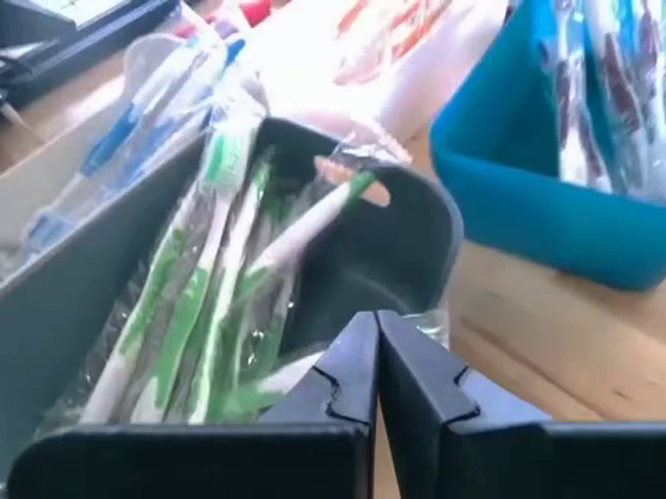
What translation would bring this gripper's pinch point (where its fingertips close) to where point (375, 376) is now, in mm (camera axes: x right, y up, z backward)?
(-5, -3, 36)

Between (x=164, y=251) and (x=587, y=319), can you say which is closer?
(x=164, y=251)

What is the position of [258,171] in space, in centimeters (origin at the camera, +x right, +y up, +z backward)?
(-3.3, 3.5, -20.1)

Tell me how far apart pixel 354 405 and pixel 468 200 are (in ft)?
0.580

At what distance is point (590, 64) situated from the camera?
9.89 inches

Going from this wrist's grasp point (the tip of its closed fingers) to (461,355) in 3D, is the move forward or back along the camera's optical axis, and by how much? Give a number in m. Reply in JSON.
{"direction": "forward", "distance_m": 0.104}

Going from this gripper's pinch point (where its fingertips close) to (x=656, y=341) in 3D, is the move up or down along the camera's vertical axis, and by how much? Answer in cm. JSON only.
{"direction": "down", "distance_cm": 2.3}

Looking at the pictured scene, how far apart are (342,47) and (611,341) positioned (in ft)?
0.792

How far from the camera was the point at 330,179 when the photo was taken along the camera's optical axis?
189mm

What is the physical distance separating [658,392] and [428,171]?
0.170m

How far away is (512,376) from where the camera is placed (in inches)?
7.93

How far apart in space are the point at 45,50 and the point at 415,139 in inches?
17.78

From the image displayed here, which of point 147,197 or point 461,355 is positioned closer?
point 147,197

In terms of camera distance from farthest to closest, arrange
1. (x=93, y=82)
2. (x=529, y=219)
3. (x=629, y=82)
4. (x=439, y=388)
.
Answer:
(x=93, y=82) > (x=629, y=82) > (x=529, y=219) > (x=439, y=388)

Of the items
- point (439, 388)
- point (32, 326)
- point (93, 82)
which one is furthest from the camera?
point (93, 82)

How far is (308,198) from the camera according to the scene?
19.3cm

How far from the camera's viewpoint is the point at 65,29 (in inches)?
12.29

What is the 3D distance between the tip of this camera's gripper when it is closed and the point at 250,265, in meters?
0.092

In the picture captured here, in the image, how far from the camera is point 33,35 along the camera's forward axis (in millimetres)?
309

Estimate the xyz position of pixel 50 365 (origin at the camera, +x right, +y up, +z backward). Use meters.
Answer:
(-0.119, -0.049, -0.189)

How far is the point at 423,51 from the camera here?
0.281m

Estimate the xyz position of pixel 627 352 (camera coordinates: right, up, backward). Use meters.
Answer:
(0.132, -0.046, -0.197)

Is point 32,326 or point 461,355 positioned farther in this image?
point 461,355

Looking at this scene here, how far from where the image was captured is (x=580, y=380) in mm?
194

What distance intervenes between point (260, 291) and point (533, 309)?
0.133 metres

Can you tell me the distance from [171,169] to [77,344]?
0.086 meters

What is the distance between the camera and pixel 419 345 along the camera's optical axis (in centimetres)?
8.2
